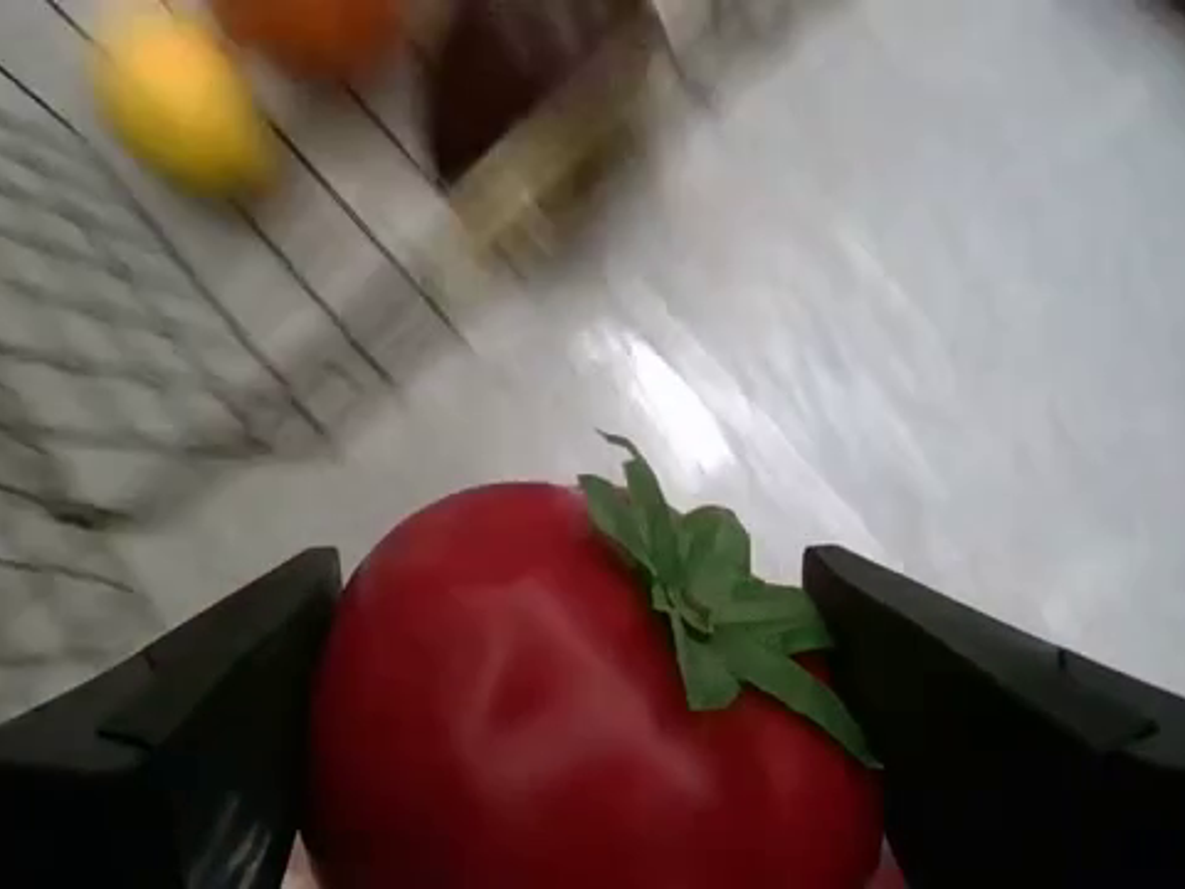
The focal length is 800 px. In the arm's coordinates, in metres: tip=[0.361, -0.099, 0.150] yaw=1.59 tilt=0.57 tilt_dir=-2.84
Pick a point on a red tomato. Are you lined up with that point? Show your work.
Red tomato: pixel (588, 705)
Where the gripper would land: (580, 588)
Error right in the picture ≈ 0.003 m
Error up in the picture ≈ -0.012 m
Picture right, in the arm's axes = (cos(yaw), sin(yaw)) = (cos(1.59), sin(1.59)) = (-0.019, 1.000)
Picture up, in the arm's axes = (-sin(yaw), cos(yaw)) = (-1.000, -0.019)
Move = error right × picture right + error up × picture up = 0.003 × (-0.019, 1.000) + (-0.012) × (-1.000, -0.019) = (0.012, 0.003) m
Target = tip + move = (0.361, -0.099) + (0.012, 0.003) = (0.373, -0.096) m
Distance to move = √(0.012² + 0.003²) = 0.012 m
Lined up (within 0.02 m)? 0.012 < 0.02, so yes
